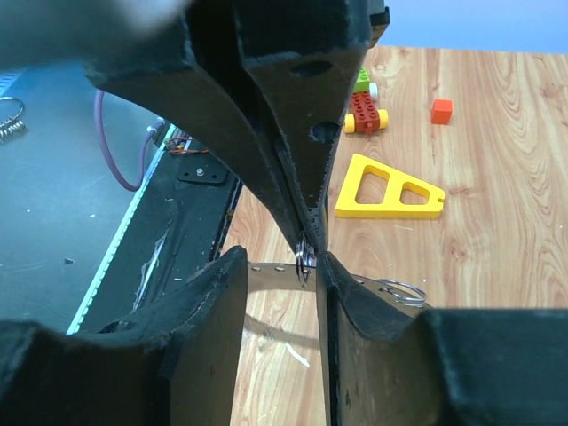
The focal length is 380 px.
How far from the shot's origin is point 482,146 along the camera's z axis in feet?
1.71

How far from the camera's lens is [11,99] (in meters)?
0.67

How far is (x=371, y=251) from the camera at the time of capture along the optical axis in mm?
444

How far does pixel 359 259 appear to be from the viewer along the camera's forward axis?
439 mm

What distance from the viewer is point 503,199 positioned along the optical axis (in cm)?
46.8

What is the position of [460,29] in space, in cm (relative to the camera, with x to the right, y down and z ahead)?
(31.9, -33.1, 67.0)

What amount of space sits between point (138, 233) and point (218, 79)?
17.64 inches

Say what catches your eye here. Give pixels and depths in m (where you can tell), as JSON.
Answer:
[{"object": "orange cube", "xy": [441, 111], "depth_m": 0.537}, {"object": "pinched ring", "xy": [304, 257]}]

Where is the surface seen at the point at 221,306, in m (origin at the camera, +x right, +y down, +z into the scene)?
(-0.016, 0.024, 0.100)

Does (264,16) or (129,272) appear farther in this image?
(129,272)

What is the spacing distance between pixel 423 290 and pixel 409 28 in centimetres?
51.2

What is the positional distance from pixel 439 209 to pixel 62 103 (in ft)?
2.05

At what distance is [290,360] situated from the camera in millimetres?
382

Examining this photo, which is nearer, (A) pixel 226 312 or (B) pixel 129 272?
(A) pixel 226 312

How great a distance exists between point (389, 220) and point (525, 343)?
1.468 ft

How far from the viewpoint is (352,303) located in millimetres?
88

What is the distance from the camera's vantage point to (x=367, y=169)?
503mm

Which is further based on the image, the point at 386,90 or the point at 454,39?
the point at 454,39
